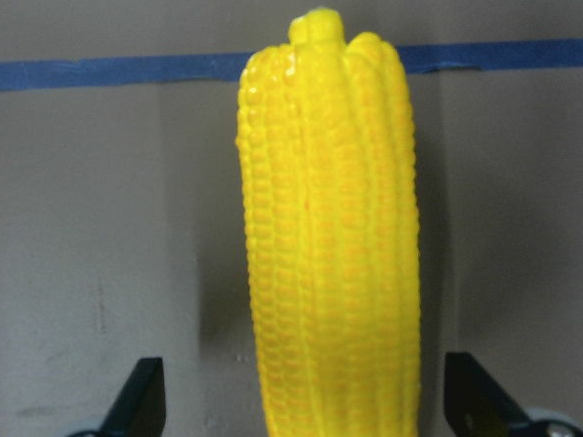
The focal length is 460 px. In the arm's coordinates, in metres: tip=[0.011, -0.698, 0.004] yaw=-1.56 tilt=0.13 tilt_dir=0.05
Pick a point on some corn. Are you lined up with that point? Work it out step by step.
Corn: at (326, 134)
Where the gripper would land: (302, 368)
Gap right in the image ≈ 0.004 m
Gap up in the image ≈ 0.073 m
Image right, in the arm's axes = (cos(yaw), sin(yaw)) = (cos(-1.56), sin(-1.56)) = (0.011, -1.000)
Image up, in the arm's axes = (-sin(yaw), cos(yaw)) = (1.000, 0.011)
Move = gap right × image right + gap up × image up = 0.004 × (0.011, -1.000) + 0.073 × (1.000, 0.011) = (0.073, -0.003) m
Target = tip + move = (0.011, -0.698) + (0.073, -0.003) = (0.084, -0.701) m
Distance to move = √(0.073² + (-0.003)²) = 0.073 m
Lined up (within 0.02 m)? 0.073 ≥ 0.02, so no
